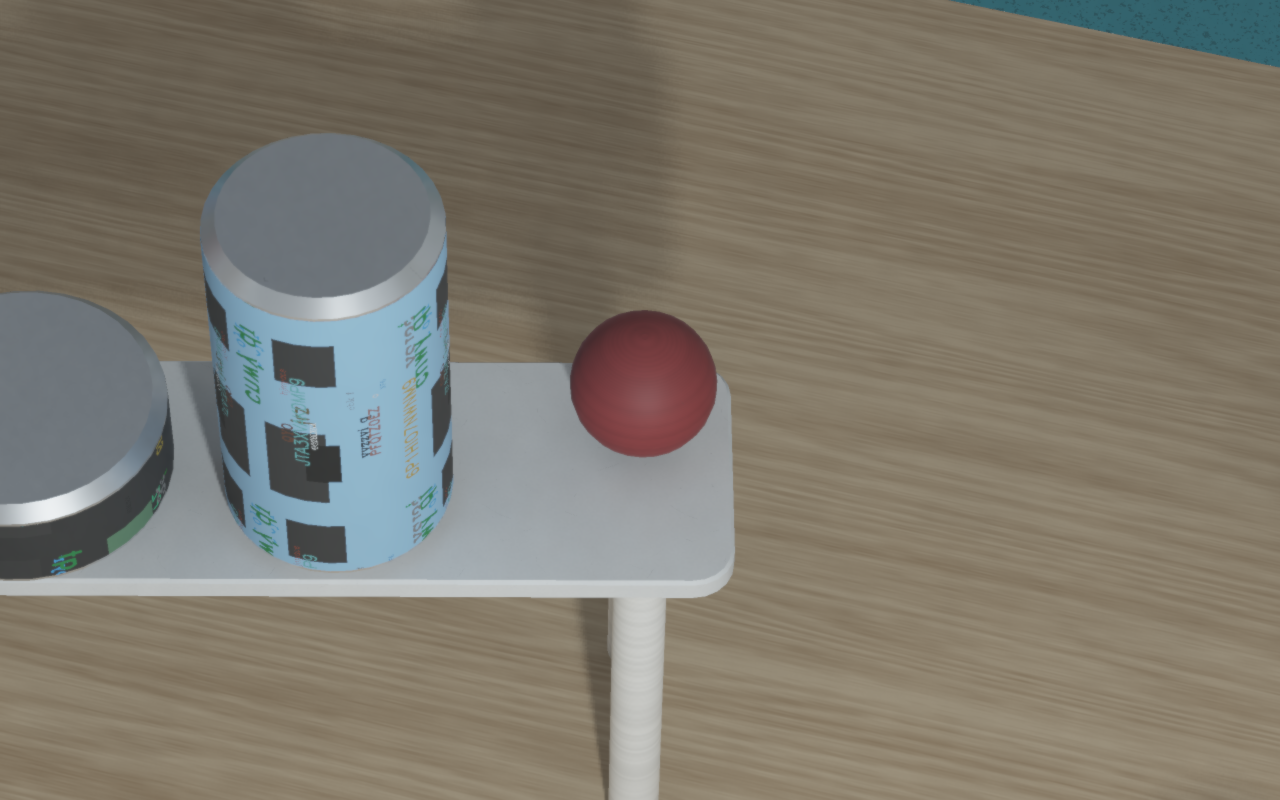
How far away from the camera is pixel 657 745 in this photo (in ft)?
4.217

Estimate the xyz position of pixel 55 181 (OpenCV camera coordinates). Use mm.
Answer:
(-205, -77, 1485)

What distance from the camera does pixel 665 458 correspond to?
1.240 metres

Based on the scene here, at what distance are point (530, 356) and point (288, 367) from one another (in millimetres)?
309

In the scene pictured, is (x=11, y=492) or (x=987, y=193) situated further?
(x=987, y=193)

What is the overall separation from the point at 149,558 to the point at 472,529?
0.093m

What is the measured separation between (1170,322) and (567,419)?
291 millimetres

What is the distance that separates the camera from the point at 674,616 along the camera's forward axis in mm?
1374

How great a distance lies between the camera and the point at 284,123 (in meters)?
1.504

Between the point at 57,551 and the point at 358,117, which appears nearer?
the point at 57,551

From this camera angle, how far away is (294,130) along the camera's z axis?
1.502 meters

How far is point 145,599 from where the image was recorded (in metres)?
1.374

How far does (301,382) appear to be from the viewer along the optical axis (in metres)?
1.140

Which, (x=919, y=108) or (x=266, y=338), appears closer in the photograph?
(x=266, y=338)

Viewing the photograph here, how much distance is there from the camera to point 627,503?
1230 mm

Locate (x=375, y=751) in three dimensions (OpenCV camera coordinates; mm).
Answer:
(-84, 111, 1339)

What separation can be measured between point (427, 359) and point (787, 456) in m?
0.283
